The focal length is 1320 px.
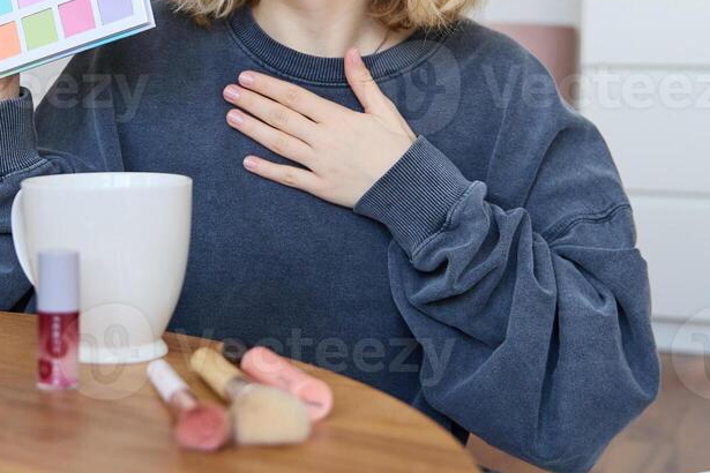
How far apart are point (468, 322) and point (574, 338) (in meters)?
0.08

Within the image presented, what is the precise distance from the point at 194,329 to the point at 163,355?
32 centimetres

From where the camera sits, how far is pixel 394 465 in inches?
23.7

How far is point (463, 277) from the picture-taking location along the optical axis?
96cm

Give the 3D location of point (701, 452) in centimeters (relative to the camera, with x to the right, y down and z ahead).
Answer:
(56, 35, 227)

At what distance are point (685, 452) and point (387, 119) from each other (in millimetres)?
1400

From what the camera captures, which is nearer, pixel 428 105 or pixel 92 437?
pixel 92 437

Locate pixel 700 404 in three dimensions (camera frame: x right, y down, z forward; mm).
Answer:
(640, 310, 2613)

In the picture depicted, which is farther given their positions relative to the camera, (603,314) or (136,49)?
(136,49)

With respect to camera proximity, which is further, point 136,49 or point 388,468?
point 136,49

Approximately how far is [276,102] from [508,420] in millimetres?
314

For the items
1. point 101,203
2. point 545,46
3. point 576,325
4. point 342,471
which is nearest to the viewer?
point 342,471

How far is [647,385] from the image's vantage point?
39.2 inches

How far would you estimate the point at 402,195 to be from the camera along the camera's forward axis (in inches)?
38.7

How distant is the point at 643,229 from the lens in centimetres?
299

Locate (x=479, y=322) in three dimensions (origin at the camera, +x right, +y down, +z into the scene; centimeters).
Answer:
(9, 6, 99)

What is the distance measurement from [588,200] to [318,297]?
0.23 meters

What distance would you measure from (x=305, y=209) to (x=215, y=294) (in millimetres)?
107

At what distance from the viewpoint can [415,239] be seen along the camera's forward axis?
0.98 m

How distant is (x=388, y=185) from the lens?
38.8 inches

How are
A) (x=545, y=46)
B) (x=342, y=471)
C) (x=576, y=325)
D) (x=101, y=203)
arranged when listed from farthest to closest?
(x=545, y=46), (x=576, y=325), (x=101, y=203), (x=342, y=471)

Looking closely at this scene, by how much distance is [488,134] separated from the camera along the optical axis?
1.14 meters

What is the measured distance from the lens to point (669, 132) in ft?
9.65
